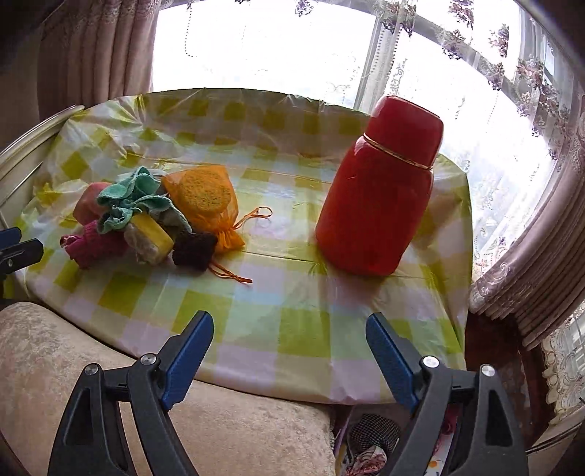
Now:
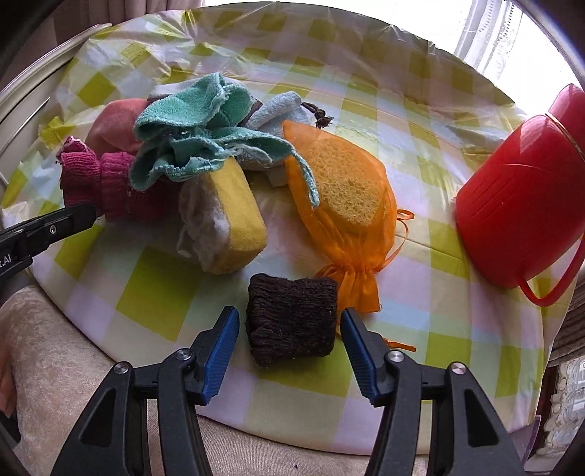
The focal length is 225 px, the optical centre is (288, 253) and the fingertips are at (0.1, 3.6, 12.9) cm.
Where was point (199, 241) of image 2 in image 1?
[146, 255]
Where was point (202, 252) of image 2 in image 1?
[149, 259]
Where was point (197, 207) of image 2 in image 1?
[138, 241]
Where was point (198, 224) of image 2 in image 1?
[142, 248]
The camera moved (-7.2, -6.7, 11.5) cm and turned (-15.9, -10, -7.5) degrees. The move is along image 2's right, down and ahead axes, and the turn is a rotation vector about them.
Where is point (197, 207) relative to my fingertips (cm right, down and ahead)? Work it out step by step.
Match in image 1: (138, 241)
Lens distortion: too large to triangulate
Depth ≈ 11.4 cm
Right of the camera ≈ -5.0 cm
Down from the camera ≈ -2.5 cm
From the fingertips = (right, down, depth) - fingertips = (-5.0, -2.5, 11.4) - (0.1, 3.6, 12.9) = (-5.1, -6.1, -1.5) cm
Would the fingertips close on that exact spot? no
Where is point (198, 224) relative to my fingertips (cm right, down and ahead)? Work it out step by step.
Match in image 1: (142, 248)
Lens distortion: too large to triangulate
Depth ≈ 11.4 cm
Right of the camera ≈ -4.8 cm
Down from the camera ≈ -1.5 cm
From the fingertips = (right, down, depth) - fingertips = (-4.8, -1.5, 11.4) - (0.1, 3.6, 12.9) = (-4.9, -5.1, -1.5) cm
Would the fingertips close on that exact spot? no
